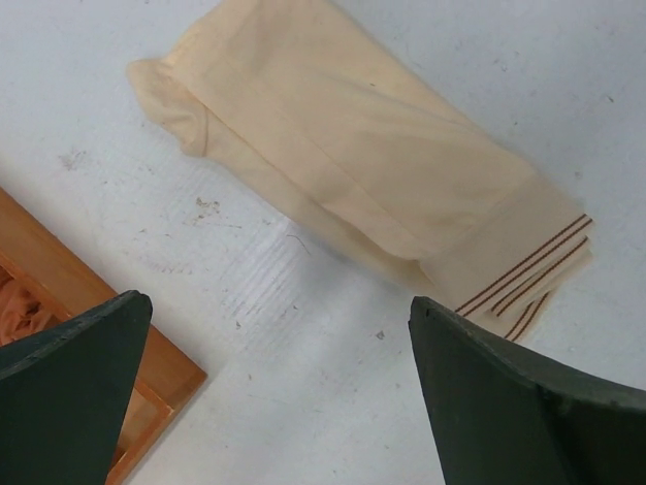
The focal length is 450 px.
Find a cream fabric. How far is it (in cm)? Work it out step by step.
Position in the image: (284, 98)
Edge pixels: (193, 24), (543, 309)
Apparent size = sqrt((543 - 193)^2 + (309 - 24)^2) = 451 px
Real size ≈ 23.6 cm
Distance = focal length * real size / apparent size = 450 * 23.6 / 451 = 23.5 cm
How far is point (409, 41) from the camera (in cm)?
23.3
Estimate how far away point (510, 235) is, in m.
0.212
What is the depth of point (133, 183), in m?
0.279
